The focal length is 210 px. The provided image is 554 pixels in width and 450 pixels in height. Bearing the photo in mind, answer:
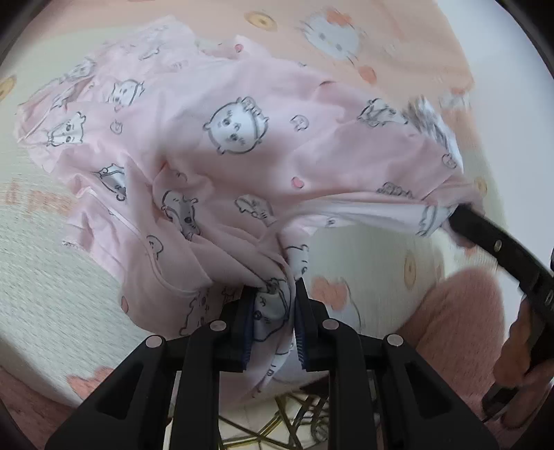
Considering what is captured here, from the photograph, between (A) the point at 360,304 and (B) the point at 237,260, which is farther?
(A) the point at 360,304

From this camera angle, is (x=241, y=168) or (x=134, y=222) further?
(x=241, y=168)

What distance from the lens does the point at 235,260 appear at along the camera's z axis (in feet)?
0.322

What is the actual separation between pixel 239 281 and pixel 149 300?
0.158 feet

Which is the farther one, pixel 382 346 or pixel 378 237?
pixel 378 237

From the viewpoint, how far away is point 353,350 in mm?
58

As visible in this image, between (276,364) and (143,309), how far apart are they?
0.074 m

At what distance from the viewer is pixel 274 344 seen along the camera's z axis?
94 millimetres

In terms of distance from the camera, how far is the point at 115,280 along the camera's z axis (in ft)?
0.315

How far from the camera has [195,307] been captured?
0.098 m

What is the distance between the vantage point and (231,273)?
0.317ft

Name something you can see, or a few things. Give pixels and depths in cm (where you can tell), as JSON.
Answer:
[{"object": "bed", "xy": [45, 262]}, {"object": "pink pyjamas", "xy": [221, 155], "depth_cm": 13.6}]

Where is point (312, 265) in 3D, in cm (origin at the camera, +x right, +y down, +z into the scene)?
(3.0, 2.7, 16.6)

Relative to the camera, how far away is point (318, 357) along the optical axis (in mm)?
64

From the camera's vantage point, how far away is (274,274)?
9.7cm

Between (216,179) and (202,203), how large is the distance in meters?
0.022

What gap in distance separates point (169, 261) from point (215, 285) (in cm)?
2.6

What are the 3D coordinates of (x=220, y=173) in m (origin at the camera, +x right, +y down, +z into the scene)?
(-0.036, -0.039, 0.136)
